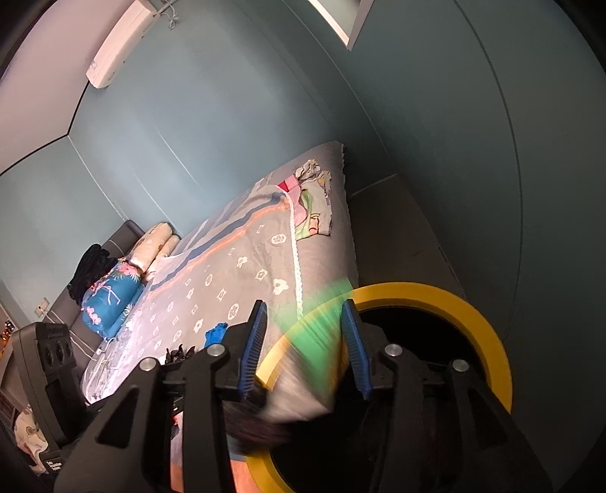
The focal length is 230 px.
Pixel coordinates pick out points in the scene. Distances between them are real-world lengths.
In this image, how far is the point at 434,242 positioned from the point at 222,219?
1297 mm

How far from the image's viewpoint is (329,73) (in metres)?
1.226

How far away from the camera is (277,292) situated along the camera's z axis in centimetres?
46.4

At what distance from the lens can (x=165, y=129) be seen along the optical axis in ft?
5.098

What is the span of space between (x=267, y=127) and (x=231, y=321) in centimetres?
143.9

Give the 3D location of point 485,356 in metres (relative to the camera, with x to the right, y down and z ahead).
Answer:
(0.149, 0.091, 0.131)

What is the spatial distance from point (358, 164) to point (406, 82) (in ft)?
4.319

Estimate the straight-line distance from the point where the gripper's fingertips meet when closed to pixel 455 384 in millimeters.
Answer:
89

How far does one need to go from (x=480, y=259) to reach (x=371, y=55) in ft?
1.759

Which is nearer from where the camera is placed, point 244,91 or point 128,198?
point 244,91

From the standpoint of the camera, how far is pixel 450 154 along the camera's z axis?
0.337 metres

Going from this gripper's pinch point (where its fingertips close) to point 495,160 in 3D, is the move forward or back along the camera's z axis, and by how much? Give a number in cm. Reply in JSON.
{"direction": "forward", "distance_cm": 5.7}

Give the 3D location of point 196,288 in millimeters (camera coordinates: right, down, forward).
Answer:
(-404, 156, 789)

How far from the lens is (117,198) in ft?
6.672

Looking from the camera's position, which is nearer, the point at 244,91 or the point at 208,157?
the point at 244,91

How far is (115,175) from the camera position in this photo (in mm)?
1854

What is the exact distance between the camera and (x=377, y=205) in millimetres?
1441

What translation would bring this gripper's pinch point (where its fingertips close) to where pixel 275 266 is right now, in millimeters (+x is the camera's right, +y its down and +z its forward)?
(-69, 12, 409)

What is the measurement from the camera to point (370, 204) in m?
1.486

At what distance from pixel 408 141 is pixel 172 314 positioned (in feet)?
3.453

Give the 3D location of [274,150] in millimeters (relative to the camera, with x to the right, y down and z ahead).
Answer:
(-228, -706, 1621)

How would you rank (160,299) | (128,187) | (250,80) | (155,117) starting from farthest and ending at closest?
(128,187), (155,117), (250,80), (160,299)

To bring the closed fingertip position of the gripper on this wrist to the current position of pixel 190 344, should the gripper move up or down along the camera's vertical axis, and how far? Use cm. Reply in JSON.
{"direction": "down", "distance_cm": 23.7}

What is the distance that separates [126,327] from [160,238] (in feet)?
3.207

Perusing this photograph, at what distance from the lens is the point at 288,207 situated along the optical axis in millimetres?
749

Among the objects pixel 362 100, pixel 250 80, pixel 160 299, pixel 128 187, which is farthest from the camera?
pixel 128 187

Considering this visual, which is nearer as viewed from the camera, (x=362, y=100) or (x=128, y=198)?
(x=362, y=100)
